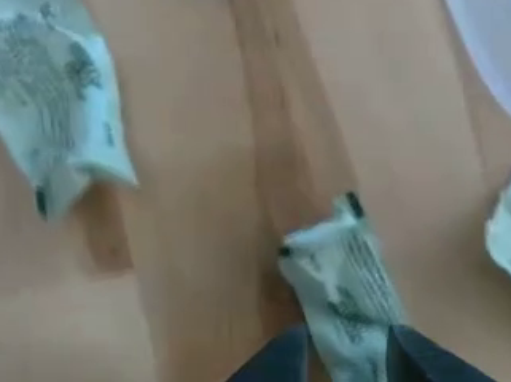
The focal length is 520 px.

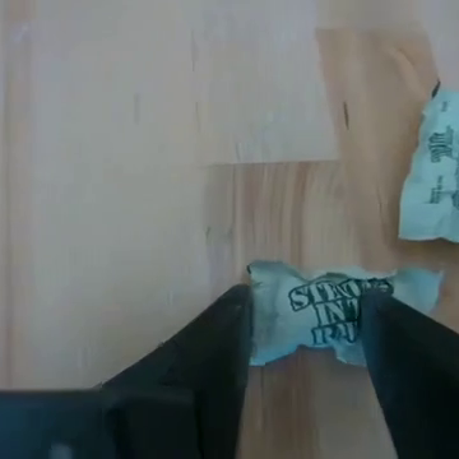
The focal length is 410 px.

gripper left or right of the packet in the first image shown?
Right
